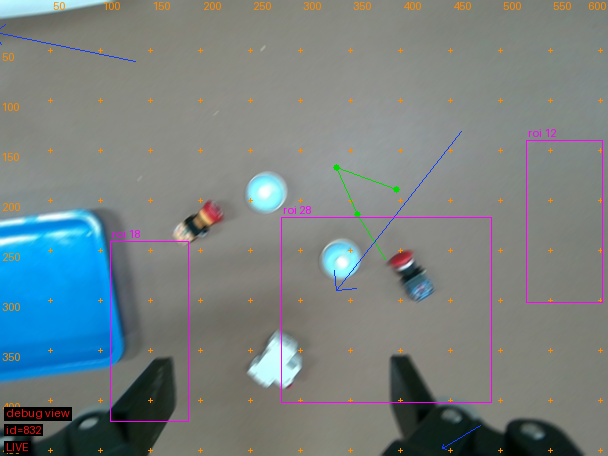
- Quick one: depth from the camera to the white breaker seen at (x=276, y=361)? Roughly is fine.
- 596 millimetres
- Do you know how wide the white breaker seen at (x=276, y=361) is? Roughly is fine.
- 67 millimetres
